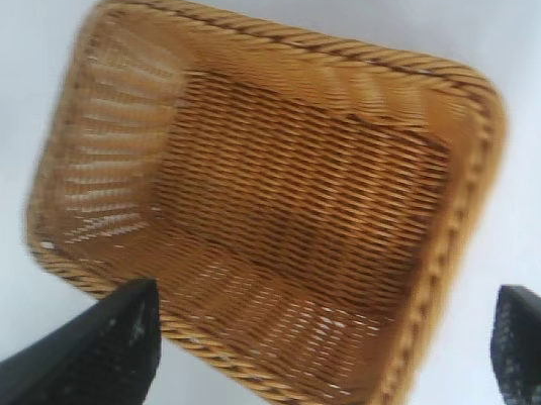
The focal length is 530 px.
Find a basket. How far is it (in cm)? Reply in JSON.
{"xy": [293, 175], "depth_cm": 36.1}
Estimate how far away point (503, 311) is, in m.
0.12
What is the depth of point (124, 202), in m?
0.40
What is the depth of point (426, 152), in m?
0.32
